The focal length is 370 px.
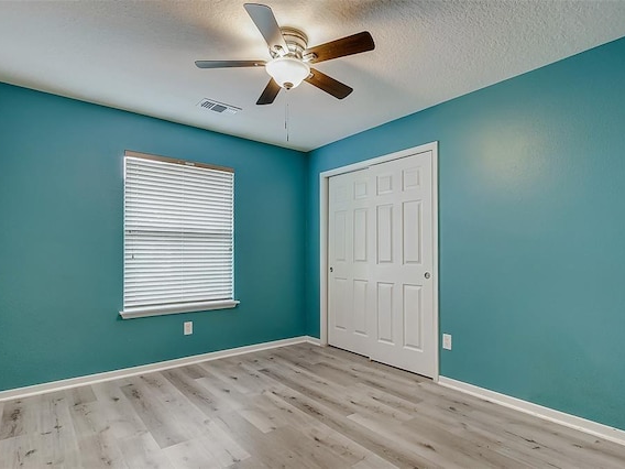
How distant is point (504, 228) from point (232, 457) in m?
2.43

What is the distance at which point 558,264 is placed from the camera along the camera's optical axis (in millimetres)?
2486

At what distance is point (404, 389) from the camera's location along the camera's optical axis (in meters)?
3.02

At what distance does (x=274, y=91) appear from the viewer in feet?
8.08

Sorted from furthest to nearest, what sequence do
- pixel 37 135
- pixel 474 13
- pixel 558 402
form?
pixel 37 135
pixel 558 402
pixel 474 13

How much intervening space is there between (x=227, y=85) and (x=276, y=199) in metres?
1.75

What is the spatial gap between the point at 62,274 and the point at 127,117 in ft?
4.93

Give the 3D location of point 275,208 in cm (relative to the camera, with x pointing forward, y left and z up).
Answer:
(443, 44, 31)

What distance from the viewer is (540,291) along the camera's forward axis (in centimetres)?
257

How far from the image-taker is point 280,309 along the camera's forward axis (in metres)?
4.42

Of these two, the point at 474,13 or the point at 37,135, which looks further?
the point at 37,135

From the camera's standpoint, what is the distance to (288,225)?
453 centimetres

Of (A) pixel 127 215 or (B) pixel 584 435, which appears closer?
(B) pixel 584 435

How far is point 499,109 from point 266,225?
2.65 metres

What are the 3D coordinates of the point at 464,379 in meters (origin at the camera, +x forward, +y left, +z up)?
(2.98, -1.25, -1.19)

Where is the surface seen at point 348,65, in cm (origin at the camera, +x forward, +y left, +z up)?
(257, -25, 118)

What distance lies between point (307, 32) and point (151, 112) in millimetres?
1991

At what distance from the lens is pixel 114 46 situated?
234 centimetres

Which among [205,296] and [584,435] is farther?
[205,296]

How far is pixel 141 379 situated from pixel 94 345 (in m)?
0.50

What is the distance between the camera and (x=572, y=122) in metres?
2.43

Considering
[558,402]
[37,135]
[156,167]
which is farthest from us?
[156,167]

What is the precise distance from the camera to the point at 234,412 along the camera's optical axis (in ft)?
8.54
